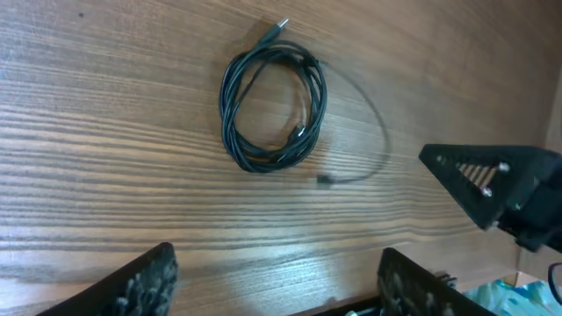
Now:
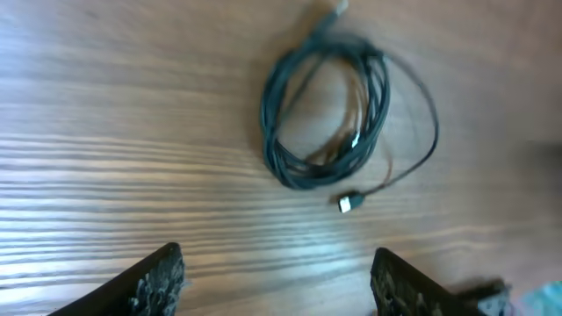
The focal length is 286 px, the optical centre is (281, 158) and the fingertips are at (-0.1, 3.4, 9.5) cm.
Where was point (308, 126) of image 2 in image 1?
[260, 119]
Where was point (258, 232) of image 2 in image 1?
[219, 210]
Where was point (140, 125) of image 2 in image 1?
[116, 107]
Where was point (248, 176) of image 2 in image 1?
[209, 158]
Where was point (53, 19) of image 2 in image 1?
[47, 16]
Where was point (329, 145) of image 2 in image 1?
[279, 135]
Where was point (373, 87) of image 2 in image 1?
[313, 88]
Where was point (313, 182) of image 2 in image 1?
[266, 166]
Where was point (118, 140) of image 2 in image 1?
[96, 117]
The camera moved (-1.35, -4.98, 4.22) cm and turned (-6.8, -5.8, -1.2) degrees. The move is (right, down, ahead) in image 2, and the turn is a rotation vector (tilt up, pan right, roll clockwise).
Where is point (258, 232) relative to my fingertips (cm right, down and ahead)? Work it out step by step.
In image 1: (219, 210)
Lens distortion: small
With the camera's turn undone = (219, 210) rotated by (6.8, 5.8, 1.2) degrees = (249, 174)
Parallax in y = 174 − 232 = -58 px
Pixels from centre = 174 − 158 = 16 px
Depth = (focal length × move down − pixels from centre × move ahead) / parallax = (286 × (-4.98) − 16 × 4.22) / (-58) = (-1424.28 − 67.52) / (-58) = -1491.8 / (-58) = 25.7 cm
Right of the camera = (x − centre x) × depth / focal length = (258 − 281) × 25.7 / 286 = -2.1 cm
Down from the camera = (y − centre y) × depth / focal length = (232 − 158) × 25.7 / 286 = 6.6 cm
From the fingertips = (right, down, depth) − fingertips = (-2.1, 6.6, 25.7) − (-0.1, 3.4, 9.5) = (-2.0, 3.2, 16.2) cm
If I closed now, would that point be between the fingertips? no
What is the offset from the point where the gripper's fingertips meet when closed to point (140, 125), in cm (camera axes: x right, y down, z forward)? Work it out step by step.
In image 1: (116, 107)
Lens distortion: small
With the camera's turn undone = (116, 107) rotated by (6.8, 5.8, 1.2) degrees = (150, 72)
Parallax in y = 72 − 125 = -53 px
Pixels from centre = 72 − 158 = -86 px
Depth = (focal length × move down − pixels from centre × move ahead) / parallax = (286 × (-4.98) − (-86) × 4.22) / (-53) = (-1424.28 − (-362.92)) / (-53) = -1061.36 / (-53) = 20.0 cm
Right of the camera = (x − centre x) × depth / focal length = (140 − 281) × 20.0 / 286 = -9.9 cm
Down from the camera = (y − centre y) × depth / focal length = (125 − 158) × 20.0 / 286 = -2.3 cm
From the fingertips = (right, down, depth) − fingertips = (-9.9, -2.3, 20.0) − (-0.1, 3.4, 9.5) = (-9.8, -5.7, 10.5) cm
If I closed now, would that point be between the fingertips? no
